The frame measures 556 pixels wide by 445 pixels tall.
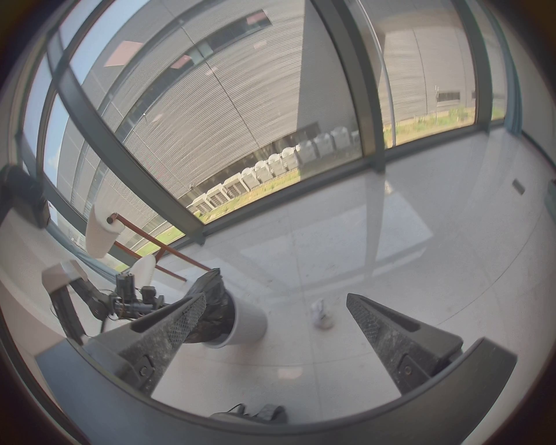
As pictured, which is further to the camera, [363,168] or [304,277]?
[363,168]

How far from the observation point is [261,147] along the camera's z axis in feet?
2.699

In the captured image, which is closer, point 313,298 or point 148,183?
point 313,298

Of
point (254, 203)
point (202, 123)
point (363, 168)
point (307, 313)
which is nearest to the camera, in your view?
point (307, 313)

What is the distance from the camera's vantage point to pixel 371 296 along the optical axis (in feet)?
1.579

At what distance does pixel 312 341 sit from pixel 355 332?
0.164 meters

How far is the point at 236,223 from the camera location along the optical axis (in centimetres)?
114.1

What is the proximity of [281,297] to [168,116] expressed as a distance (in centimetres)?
120.2

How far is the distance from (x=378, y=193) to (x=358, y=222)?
23.9 cm

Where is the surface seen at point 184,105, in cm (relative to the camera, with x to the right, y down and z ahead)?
(-52.1, -66.5, 62.6)

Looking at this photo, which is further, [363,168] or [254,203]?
[254,203]

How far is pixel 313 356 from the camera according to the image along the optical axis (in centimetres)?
43.6

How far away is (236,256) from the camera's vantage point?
92.5 cm

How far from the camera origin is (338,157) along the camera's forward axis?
88.6 cm

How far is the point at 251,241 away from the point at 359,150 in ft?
3.049

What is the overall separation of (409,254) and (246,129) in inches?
39.56

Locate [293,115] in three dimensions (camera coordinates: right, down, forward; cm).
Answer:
(9.2, -58.4, 70.1)

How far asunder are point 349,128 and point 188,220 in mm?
1295

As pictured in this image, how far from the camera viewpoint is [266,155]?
2.830ft

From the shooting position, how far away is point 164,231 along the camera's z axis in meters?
1.201

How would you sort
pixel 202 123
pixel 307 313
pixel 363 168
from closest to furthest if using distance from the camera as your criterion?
pixel 307 313 → pixel 202 123 → pixel 363 168

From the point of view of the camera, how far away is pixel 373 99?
505 millimetres

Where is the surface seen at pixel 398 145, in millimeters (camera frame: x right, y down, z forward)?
(843, -542, 787)
